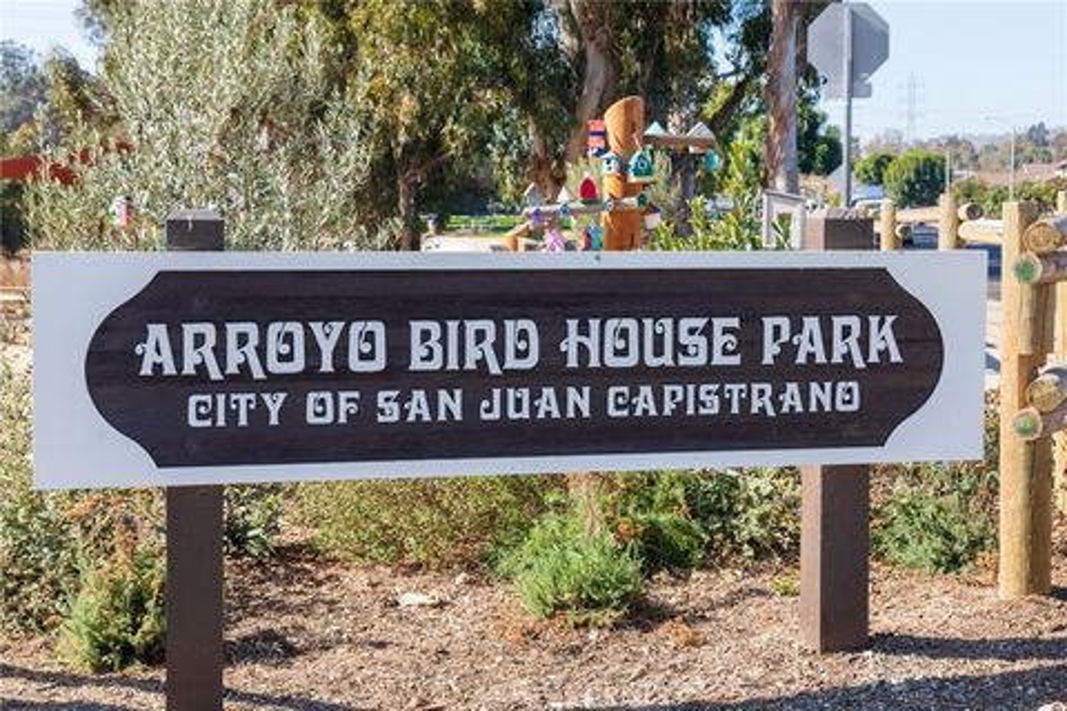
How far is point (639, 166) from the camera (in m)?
9.38
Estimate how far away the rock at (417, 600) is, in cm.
583.6
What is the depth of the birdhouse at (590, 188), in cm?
967.2
